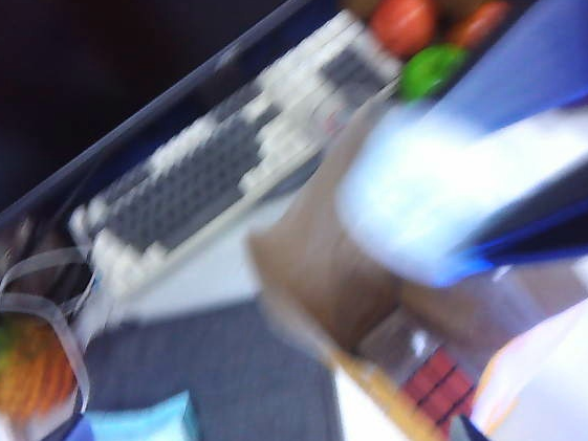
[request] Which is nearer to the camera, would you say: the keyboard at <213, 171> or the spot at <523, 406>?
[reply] The spot at <523, 406> is the nearer one.
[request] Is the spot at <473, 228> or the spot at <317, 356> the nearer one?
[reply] It looks like the spot at <473, 228> is nearer.
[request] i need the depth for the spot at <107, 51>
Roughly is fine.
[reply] The depth is 41 cm.
